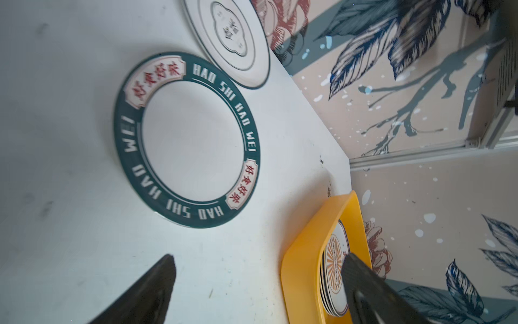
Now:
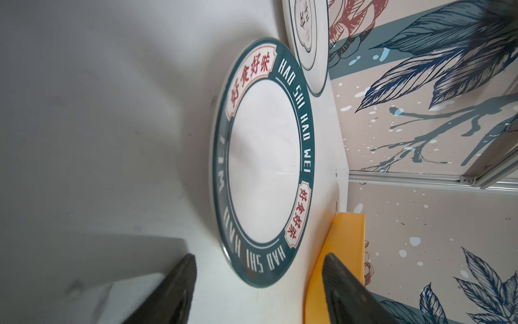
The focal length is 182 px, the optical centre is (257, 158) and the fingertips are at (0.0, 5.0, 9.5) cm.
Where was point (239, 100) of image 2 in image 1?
[149, 96]
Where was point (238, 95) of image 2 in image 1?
[145, 92]
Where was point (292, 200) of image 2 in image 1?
[236, 174]
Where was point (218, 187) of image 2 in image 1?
[124, 149]
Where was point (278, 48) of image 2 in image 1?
[184, 57]
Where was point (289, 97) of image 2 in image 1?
[216, 92]
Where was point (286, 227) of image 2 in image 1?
[229, 194]
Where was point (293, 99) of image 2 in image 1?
[221, 93]
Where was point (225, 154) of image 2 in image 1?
[135, 131]
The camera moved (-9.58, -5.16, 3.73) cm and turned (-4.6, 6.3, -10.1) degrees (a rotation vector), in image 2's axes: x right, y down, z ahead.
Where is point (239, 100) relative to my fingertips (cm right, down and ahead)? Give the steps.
In image 1: (149, 96)
Lens distortion: small
With the camera's turn undone = (149, 96) rotated by (4.6, -6.3, 10.1) degrees = (131, 52)
Parallax in x = 131 - 239 = -108 px
Pixels from centre = 131 - 257 = -126 px
Depth = (focal length * move right - pixels from centre * move ahead) / parallax = (182 * (-9.58) - (-126) * 3.73) / (-108) = (-1743.56 - (-469.98)) / (-108) = -1273.58 / (-108) = 11.8 cm
Right of the camera: about -1.2 cm
Down from the camera: about -3.5 cm
From the fingertips = (right, down, depth) - fingertips = (-1.2, -3.5, 11.8) - (0.0, 5.0, 9.5) = (-1.2, -8.5, 2.3) cm
Between the fingers? no
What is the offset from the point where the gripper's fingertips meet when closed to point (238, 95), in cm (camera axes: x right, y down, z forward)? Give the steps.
In image 1: (145, 92)
Lens distortion: small
With the camera's turn undone = (145, 92) rotated by (4.6, -6.3, 10.1) degrees = (127, 46)
Parallax in x = 127 - 238 = -111 px
Pixels from centre = 127 - 257 = -130 px
Depth = (focal length * move right - pixels from centre * move ahead) / parallax = (182 * (-9.58) - (-130) * 3.73) / (-111) = (-1743.56 - (-484.9)) / (-111) = -1258.66 / (-111) = 11.3 cm
Right of the camera: about -1.2 cm
Down from the camera: about -3.7 cm
From the fingertips = (right, down, depth) - fingertips = (-1.2, -3.7, 11.3) - (0.0, 5.0, 9.5) = (-1.2, -8.7, 1.8) cm
Between the fingers? no
